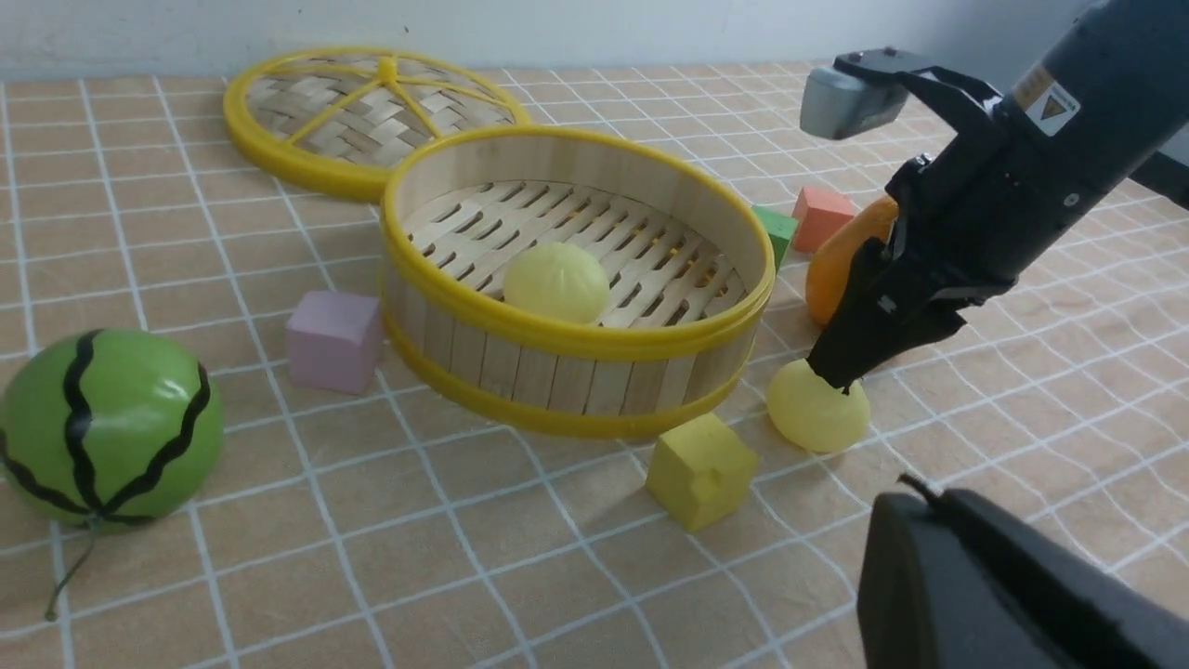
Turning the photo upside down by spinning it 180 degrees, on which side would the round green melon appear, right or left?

Right

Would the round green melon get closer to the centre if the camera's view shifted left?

Yes

